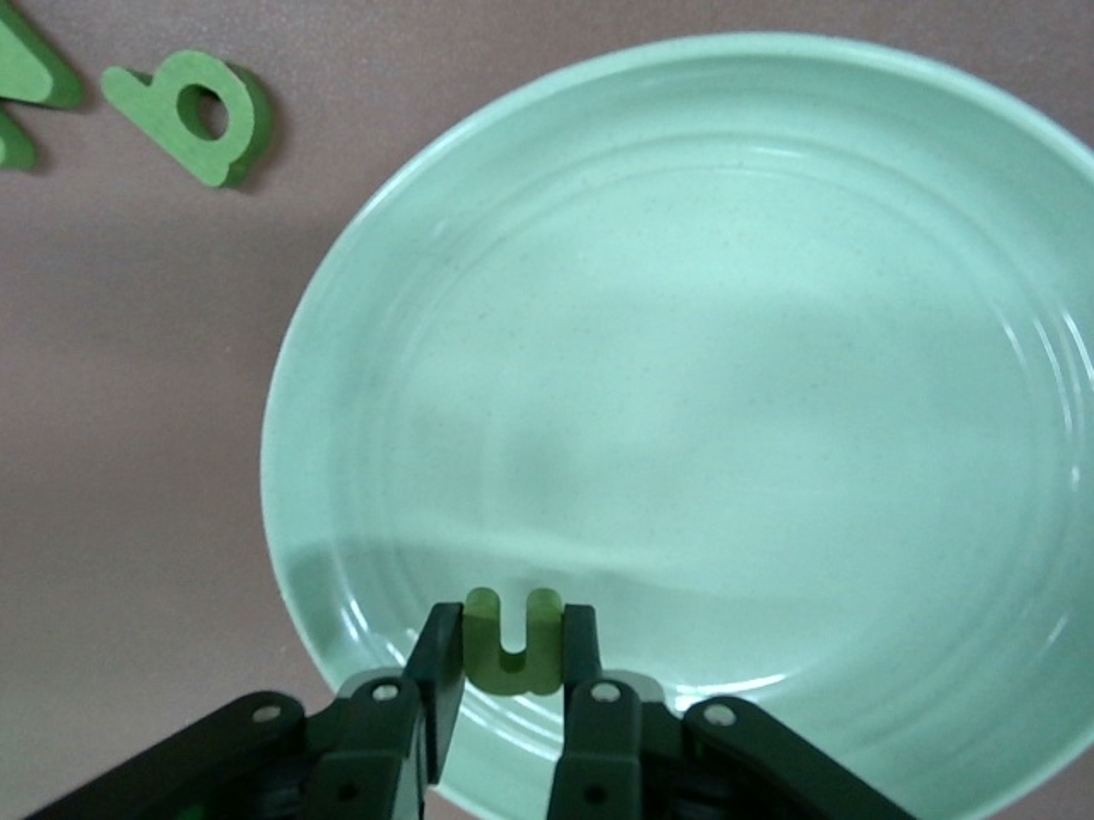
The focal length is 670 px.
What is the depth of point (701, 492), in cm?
16.0
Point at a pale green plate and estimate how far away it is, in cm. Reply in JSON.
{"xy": [701, 345], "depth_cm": 14.8}
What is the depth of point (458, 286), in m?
0.144
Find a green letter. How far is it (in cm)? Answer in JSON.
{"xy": [161, 103], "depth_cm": 14.1}
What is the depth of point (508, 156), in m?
0.125
